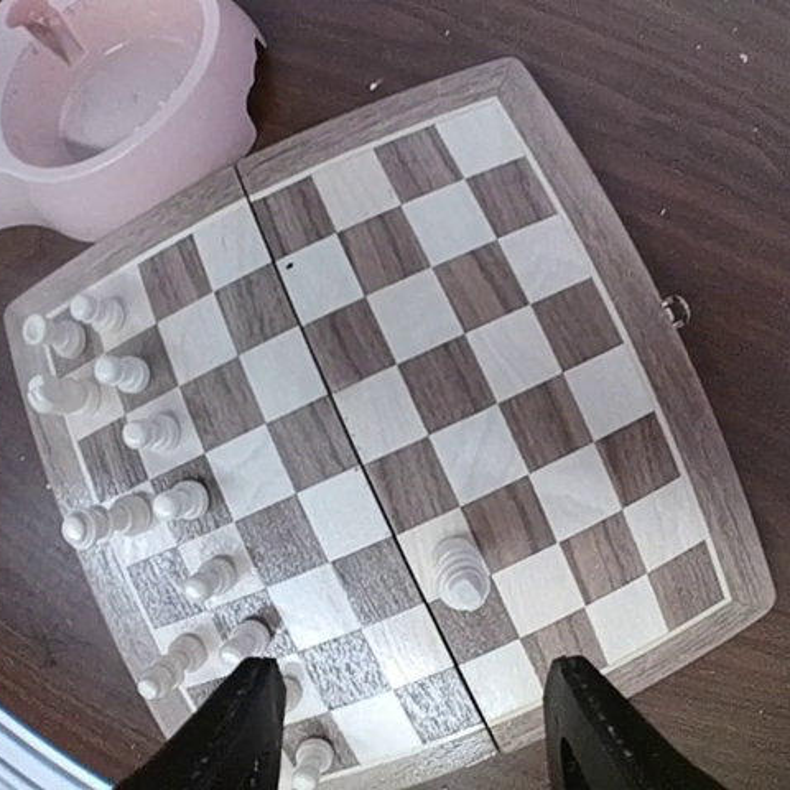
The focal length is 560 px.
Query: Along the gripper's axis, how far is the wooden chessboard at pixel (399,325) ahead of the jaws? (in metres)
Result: 0.151 m.
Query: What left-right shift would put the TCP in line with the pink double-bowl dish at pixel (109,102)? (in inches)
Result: 6.6 in left.
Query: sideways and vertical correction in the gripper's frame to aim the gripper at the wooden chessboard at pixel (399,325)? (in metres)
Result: 0.004 m left, then 0.022 m up.
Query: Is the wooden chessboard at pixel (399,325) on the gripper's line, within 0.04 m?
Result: Yes.
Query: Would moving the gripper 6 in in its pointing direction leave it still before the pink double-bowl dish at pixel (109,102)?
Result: Yes.
